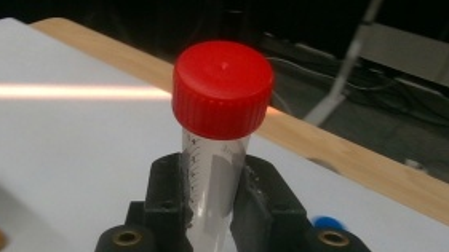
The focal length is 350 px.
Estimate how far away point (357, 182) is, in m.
0.382
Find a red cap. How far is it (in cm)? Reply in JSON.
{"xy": [224, 77], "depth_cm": 5.8}
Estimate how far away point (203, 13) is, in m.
1.449
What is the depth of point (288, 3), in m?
1.970
